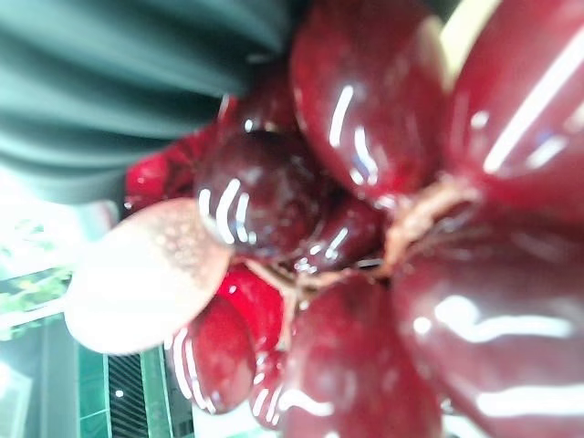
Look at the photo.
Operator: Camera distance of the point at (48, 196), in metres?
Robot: 0.070
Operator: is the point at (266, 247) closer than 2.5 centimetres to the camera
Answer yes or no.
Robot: No
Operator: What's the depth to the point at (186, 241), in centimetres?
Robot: 7.8
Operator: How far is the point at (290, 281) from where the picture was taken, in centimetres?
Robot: 7.7
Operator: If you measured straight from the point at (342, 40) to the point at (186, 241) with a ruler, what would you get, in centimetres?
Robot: 5.8
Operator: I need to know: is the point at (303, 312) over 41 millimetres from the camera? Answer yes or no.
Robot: Yes
